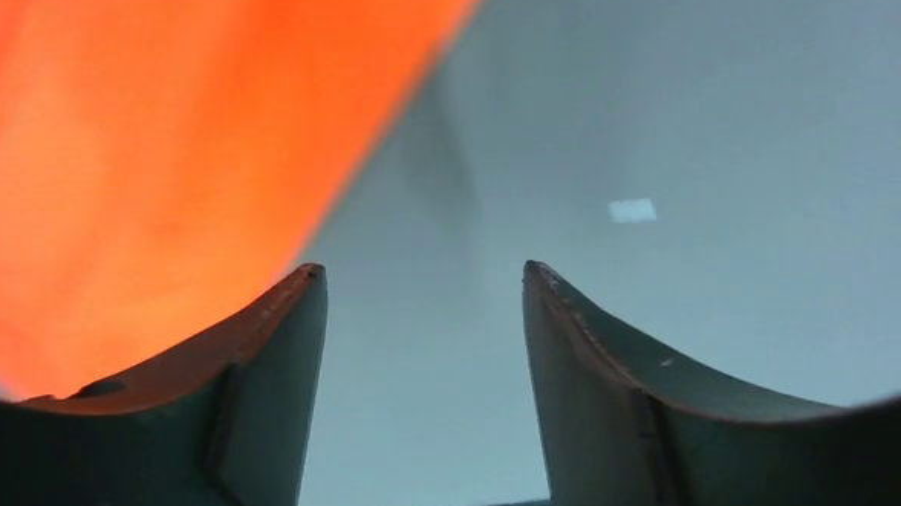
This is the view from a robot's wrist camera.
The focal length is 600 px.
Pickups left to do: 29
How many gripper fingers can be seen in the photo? Two
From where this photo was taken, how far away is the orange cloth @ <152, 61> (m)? Around 0.172 meters
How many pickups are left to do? 29 pickups
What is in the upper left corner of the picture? It is a blurry, bright orange item that looks like cloth.
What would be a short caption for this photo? Gripper over a grey surface
